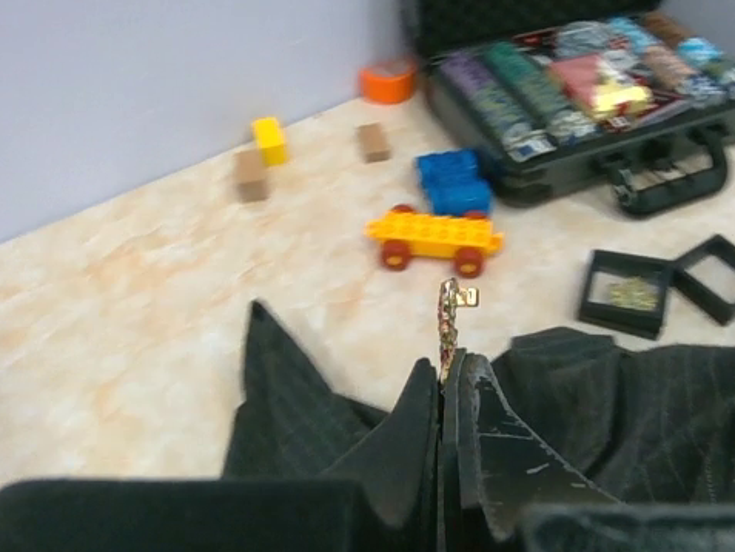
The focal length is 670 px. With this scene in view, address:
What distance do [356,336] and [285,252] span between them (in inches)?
4.73

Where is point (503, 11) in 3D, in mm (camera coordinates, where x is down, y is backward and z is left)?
(-294, -728, -152)

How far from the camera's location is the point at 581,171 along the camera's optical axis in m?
0.616

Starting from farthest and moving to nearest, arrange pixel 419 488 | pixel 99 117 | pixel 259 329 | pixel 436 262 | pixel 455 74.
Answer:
pixel 455 74 > pixel 99 117 > pixel 436 262 > pixel 259 329 > pixel 419 488

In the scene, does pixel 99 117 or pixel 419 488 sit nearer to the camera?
pixel 419 488

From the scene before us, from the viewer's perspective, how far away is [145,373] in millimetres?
534

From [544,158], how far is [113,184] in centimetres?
41.4

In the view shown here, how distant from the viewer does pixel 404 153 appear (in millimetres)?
705

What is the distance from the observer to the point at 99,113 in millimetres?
633

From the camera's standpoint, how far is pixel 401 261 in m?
0.581

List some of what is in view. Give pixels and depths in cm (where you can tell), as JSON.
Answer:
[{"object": "yellow toy car", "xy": [435, 236], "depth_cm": 57.5}, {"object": "brooch", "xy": [447, 327]}, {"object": "blue block", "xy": [453, 173], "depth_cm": 62.8}, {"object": "cloth", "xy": [654, 407]}]

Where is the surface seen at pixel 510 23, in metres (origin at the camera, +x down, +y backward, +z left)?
(-0.284, -0.739, -0.163)

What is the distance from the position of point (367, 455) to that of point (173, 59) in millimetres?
620

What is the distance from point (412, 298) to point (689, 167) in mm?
318

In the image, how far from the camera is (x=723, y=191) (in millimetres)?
631

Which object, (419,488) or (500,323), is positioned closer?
(419,488)

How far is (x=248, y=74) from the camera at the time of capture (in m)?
0.694

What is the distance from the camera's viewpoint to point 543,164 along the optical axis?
59.4cm
